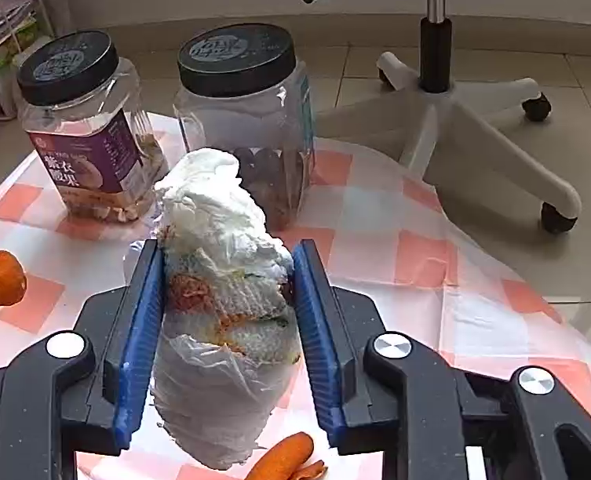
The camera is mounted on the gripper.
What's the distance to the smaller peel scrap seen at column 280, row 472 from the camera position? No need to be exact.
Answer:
27 centimetres
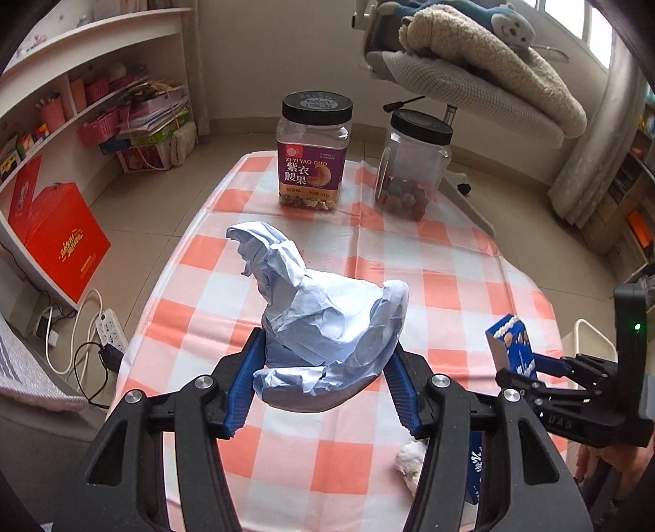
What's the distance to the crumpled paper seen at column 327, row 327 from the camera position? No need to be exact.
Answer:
9 centimetres
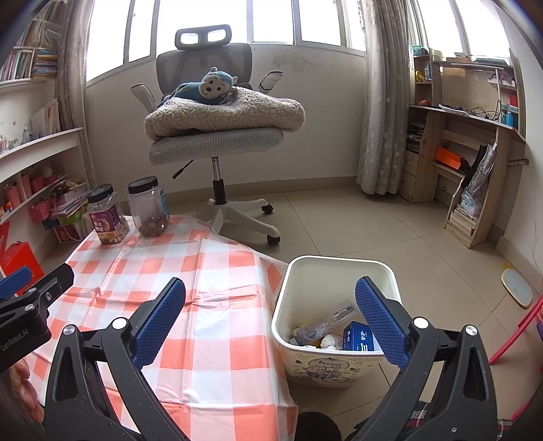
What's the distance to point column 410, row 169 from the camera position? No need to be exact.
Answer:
124 centimetres
